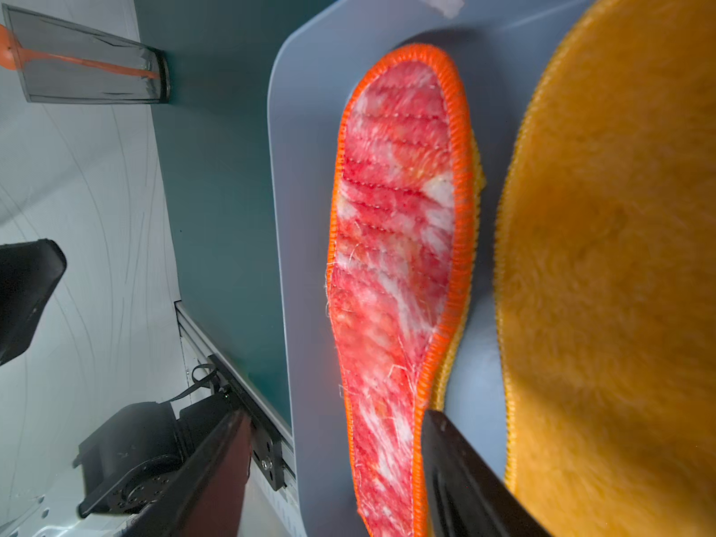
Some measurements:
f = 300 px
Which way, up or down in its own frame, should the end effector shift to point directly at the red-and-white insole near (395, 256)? up
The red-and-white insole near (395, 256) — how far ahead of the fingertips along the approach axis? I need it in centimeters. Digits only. 4.6
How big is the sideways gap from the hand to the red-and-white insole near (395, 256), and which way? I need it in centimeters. right: 2.6
